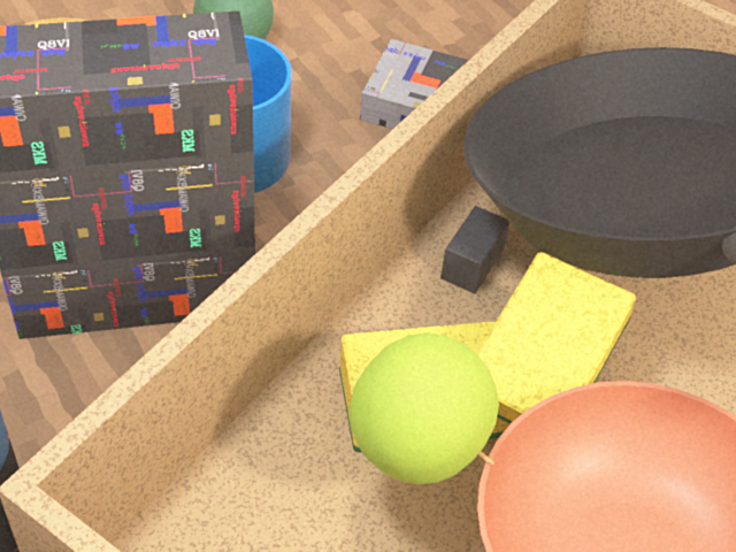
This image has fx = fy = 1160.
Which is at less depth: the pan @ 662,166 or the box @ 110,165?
box

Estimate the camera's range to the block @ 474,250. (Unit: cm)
80.1

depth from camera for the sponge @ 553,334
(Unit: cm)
69.8

